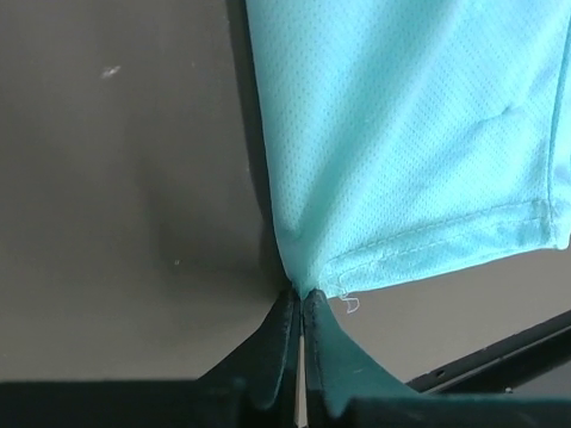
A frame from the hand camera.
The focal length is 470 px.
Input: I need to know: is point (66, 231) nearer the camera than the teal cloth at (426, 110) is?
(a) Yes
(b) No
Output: (a)
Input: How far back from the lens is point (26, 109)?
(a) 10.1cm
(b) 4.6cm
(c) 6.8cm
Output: (a)
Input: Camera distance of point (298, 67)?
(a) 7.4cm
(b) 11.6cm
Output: (b)
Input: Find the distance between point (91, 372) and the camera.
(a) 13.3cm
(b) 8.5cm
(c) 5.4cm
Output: (a)
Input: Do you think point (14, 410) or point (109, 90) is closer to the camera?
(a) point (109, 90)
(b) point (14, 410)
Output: (b)
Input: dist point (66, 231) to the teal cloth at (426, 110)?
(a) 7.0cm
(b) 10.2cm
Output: (b)
